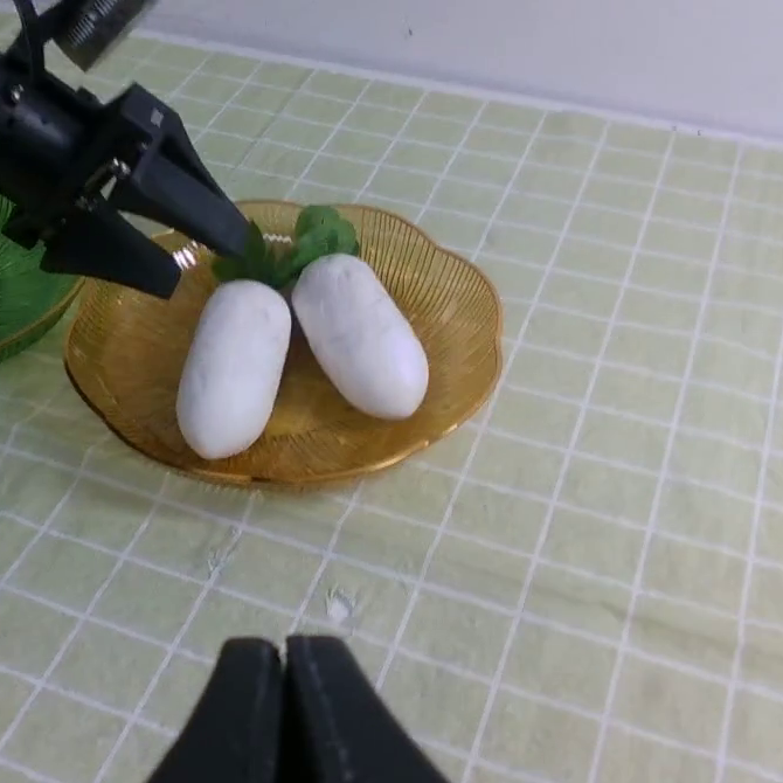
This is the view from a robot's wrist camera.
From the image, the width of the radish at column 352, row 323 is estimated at 5.4 cm.
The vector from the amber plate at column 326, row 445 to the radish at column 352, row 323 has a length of 6.9 cm.
